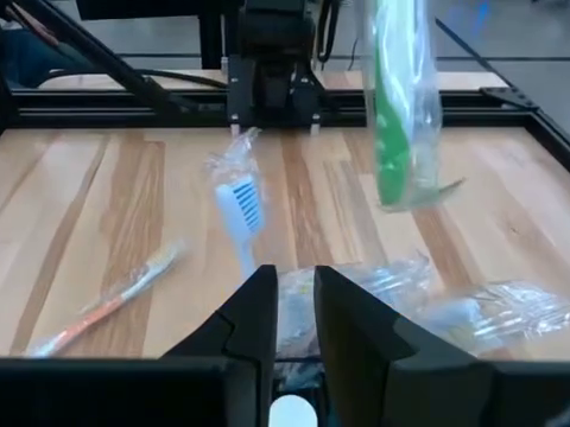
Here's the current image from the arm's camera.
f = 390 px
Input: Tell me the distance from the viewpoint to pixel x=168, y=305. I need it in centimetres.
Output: About 32.1 centimetres from the camera.
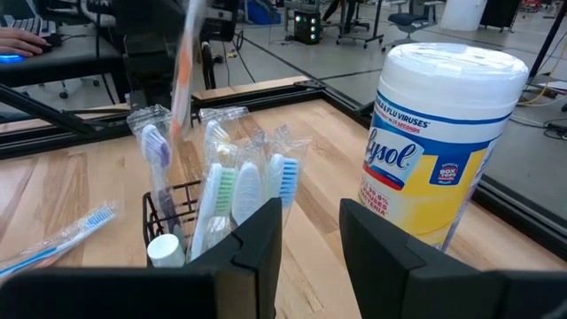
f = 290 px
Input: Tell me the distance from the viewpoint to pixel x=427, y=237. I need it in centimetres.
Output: About 27.7 centimetres from the camera.
